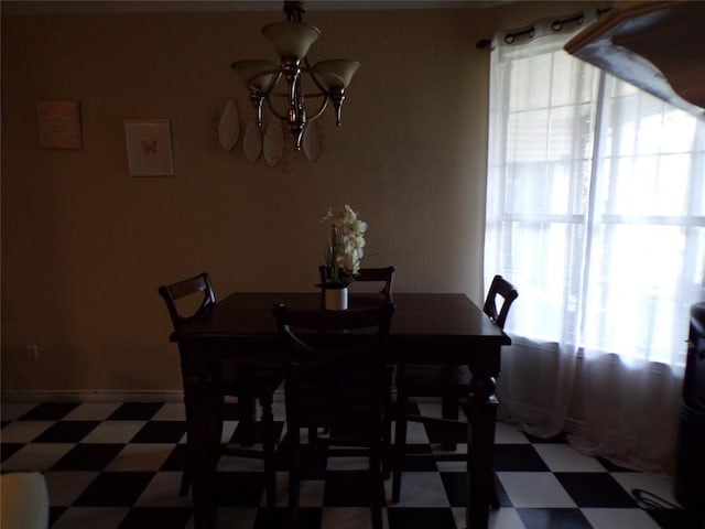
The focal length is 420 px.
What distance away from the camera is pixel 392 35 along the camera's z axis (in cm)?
253

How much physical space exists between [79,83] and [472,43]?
2427mm

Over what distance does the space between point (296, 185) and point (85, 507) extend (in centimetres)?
195

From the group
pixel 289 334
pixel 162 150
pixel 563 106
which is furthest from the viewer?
pixel 162 150

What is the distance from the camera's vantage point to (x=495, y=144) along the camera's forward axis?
242 cm

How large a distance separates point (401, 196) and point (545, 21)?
46.8 inches

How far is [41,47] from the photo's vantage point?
102 inches

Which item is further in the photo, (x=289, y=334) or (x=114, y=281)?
(x=114, y=281)

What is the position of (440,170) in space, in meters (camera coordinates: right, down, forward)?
(0.55, -0.59, 2.62)

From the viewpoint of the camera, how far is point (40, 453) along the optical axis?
7.34 feet

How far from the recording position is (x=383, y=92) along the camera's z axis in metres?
2.57

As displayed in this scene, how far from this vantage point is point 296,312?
1.40 meters

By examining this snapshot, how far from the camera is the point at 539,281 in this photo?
2.32 m

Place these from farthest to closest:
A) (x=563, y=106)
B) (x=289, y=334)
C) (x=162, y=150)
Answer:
1. (x=162, y=150)
2. (x=563, y=106)
3. (x=289, y=334)

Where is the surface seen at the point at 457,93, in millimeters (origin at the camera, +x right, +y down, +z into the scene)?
(643, -1046, 2551)

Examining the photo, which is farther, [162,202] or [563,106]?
[162,202]

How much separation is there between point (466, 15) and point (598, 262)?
1.62 metres

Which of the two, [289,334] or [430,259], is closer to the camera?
[289,334]

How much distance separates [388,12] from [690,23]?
2026 mm

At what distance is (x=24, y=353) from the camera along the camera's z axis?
282 centimetres

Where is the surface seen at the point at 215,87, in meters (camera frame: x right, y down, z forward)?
(-0.85, -1.10, 2.59)

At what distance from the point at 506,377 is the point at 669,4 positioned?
7.16ft

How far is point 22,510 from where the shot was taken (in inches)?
33.1
